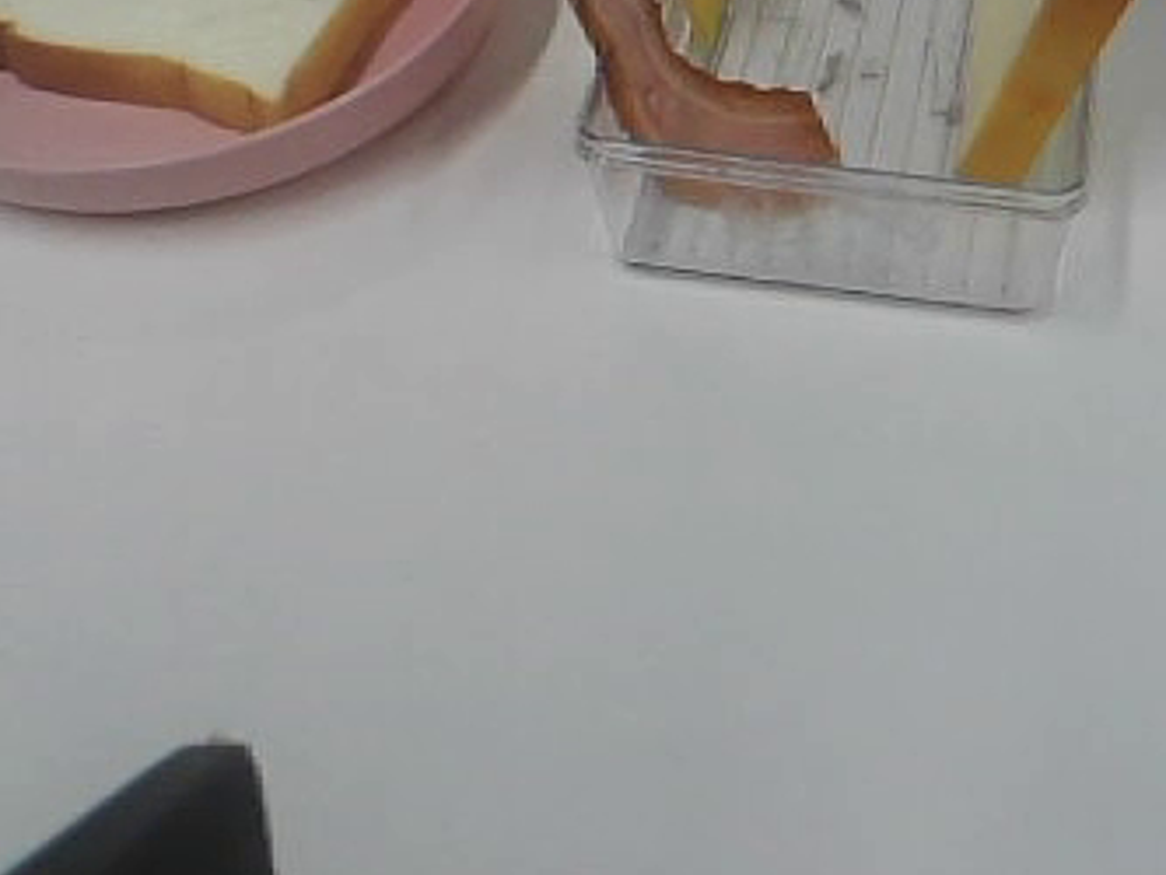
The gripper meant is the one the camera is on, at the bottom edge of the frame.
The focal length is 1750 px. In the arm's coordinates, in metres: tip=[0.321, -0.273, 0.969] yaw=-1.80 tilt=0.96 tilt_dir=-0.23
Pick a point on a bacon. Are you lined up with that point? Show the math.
Bacon: pixel (667, 99)
Where the gripper would land, going straight down: below the image
Gap right in the image ≈ -0.035 m
Gap up in the image ≈ 0.283 m
Image right, in the arm's axes = (cos(yaw), sin(yaw)) = (cos(-1.80), sin(-1.80)) = (-0.227, -0.974)
Image up, in the arm's axes = (-sin(yaw), cos(yaw)) = (0.974, -0.227)
Move = gap right × image right + gap up × image up = -0.035 × (-0.227, -0.974) + 0.283 × (0.974, -0.227) = (0.284, -0.030) m
Goal = tip + move = (0.321, -0.273) + (0.284, -0.030) = (0.605, -0.303) m
Length of the move = √(0.284² + (-0.030)²) = 0.286 m
Lined up (within 0.02 m)? 0.286 ≥ 0.02, so no
